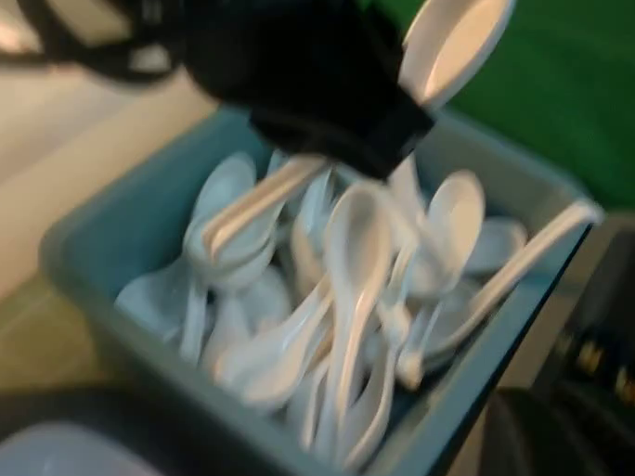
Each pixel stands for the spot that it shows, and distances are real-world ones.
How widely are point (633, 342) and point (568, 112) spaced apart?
0.162 m

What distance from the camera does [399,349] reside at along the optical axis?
19.09 inches

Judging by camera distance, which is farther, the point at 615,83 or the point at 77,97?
the point at 615,83

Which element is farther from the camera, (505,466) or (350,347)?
(350,347)

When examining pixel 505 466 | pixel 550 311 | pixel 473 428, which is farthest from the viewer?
pixel 550 311

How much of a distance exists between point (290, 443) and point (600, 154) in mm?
299

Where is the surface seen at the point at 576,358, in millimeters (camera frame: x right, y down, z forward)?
(166, 78, 567)

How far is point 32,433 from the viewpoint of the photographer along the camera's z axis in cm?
42.5

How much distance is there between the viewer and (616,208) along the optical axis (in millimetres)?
573

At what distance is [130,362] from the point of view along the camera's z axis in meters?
0.422

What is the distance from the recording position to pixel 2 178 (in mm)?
399

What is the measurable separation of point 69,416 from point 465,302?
24.0 cm

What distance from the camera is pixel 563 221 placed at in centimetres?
53.6

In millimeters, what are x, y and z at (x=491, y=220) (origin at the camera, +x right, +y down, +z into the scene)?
(116, -12, 580)

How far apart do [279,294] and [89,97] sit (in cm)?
16.4

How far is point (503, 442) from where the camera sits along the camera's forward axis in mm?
99

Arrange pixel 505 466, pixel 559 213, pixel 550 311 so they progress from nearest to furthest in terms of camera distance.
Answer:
pixel 505 466 → pixel 550 311 → pixel 559 213

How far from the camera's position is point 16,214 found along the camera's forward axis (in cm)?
46.4

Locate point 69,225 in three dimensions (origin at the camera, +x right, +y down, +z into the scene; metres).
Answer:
(-0.134, -0.006, 0.445)

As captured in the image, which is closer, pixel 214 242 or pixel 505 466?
pixel 505 466

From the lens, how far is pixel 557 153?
1.879 feet

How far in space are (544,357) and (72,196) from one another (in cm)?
28.9

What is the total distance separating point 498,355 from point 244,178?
19.4 centimetres
